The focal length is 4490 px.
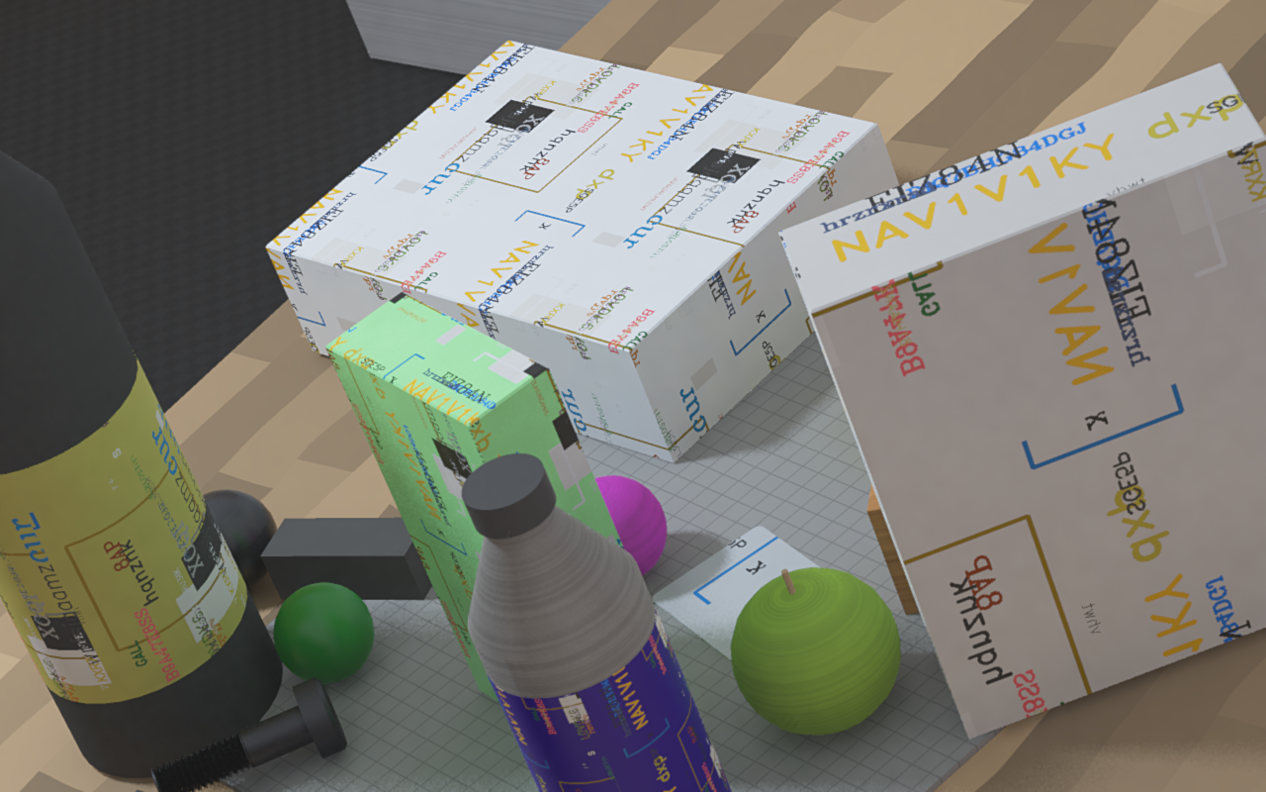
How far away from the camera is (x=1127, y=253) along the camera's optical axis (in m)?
1.524

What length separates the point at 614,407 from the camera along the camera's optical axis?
1823 millimetres

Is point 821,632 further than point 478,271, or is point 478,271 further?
point 478,271

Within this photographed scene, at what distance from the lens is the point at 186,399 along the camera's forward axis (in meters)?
1.983

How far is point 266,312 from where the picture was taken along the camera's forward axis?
3.523 meters

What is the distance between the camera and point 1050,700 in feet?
5.311

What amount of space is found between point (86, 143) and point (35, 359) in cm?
220.5

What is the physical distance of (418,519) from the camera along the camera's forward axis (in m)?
1.676

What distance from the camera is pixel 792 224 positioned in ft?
6.031

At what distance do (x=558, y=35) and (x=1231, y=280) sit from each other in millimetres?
2086

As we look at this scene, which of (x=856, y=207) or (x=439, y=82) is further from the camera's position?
(x=439, y=82)

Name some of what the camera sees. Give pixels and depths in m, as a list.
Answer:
- box [592, 233]: 1.864 m
- block [347, 557]: 1.800 m

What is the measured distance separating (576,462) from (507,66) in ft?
1.402

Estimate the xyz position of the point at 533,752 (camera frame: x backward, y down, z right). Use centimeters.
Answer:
(-157.1, 12.5, -3.5)

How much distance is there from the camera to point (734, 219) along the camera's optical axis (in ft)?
6.030

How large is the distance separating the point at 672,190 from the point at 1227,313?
382 mm

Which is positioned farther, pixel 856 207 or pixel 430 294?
pixel 430 294

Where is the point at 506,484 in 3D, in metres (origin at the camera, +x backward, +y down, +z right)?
(-1.528, 0.030, -0.043)
